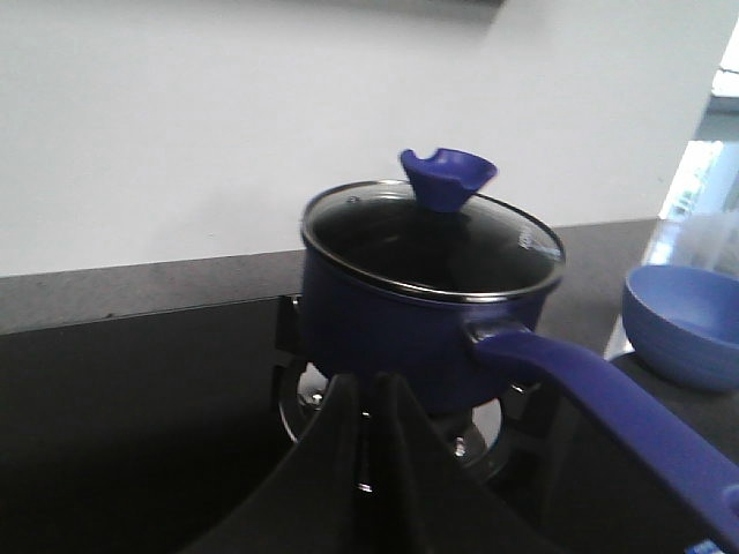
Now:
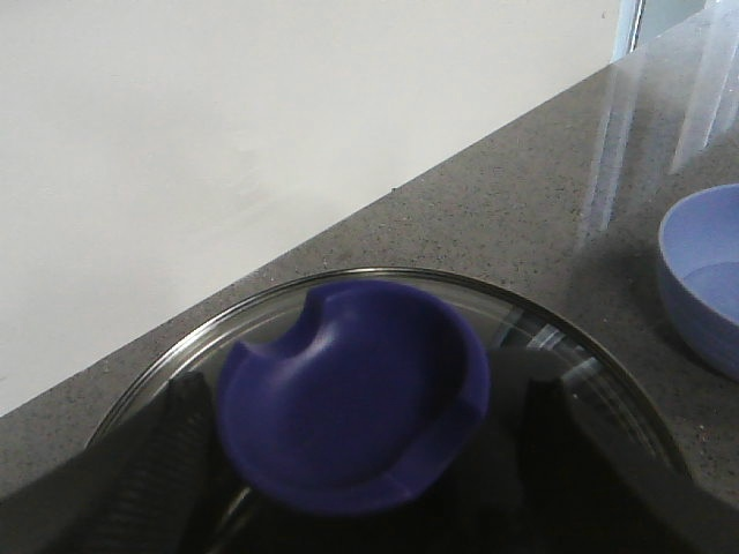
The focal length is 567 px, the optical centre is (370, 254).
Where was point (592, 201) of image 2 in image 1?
[604, 282]
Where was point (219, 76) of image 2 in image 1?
[388, 117]
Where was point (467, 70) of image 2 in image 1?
[540, 176]
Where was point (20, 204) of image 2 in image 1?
[266, 143]
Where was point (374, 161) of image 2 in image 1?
hidden
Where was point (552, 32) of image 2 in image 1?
[611, 175]
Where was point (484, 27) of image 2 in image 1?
[560, 151]
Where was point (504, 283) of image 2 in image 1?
hidden
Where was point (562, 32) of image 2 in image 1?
[620, 179]
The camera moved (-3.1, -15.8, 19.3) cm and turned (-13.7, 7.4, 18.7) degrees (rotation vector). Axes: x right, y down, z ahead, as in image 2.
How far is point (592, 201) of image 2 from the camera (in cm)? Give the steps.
Same point in image 1: (604, 282)
Lens distortion: small
Without the rotation = (604, 282) rotated by (13.7, -7.4, -18.7) degrees = (504, 84)
Shift in y = 84 - 201 = -117 px
Pixels from centre = 84 - 254 = -170 px
Depth = (focal length * move down - pixels from centre * move ahead) / shift = (567 * (-15.8) - (-170) * 19.3) / (-117) = (-8958.6 - (-3281)) / (-117) = -5677.6 / (-117) = 48.5 cm
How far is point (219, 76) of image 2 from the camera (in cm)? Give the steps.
Same point in image 1: (388, 117)
Lens distortion: small
Without the rotation = (388, 117) rotated by (13.7, -7.4, -18.7) degrees = (241, -24)
Shift in y = -24 - 76 = -100 px
Pixels from centre = -24 - 254 = -278 px
Depth = (focal length * move down - pixels from centre * move ahead) / shift = (567 * (-15.8) - (-278) * 19.3) / (-100) = (-8958.6 - (-5365.4)) / (-100) = -3593.2 / (-100) = 35.9 cm
